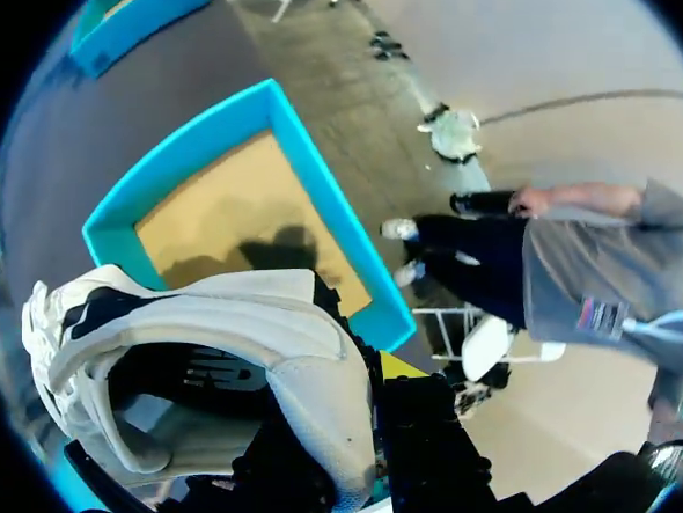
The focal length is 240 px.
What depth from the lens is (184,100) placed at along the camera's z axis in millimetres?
295

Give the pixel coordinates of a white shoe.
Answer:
(206, 309)

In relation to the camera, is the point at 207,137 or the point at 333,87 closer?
the point at 207,137

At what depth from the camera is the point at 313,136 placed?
1119 mm

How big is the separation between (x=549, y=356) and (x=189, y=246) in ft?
5.340

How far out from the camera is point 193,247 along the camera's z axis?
1.119 feet

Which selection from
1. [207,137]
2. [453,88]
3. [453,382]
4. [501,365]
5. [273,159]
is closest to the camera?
[207,137]

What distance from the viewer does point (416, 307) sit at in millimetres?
1398

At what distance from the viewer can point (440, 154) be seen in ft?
4.336

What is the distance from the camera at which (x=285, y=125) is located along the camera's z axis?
26.7cm

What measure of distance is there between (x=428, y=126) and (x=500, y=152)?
0.457 m

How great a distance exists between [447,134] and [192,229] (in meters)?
1.324

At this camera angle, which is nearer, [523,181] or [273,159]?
[273,159]

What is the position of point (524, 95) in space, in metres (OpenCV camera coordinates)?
(0.817, -0.760, 0.693)

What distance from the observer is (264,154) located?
0.351 metres

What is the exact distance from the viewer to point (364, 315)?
0.414 meters

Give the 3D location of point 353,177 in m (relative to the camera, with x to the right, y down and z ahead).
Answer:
(0.058, -0.402, 1.202)

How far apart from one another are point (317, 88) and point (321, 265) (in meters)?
1.137
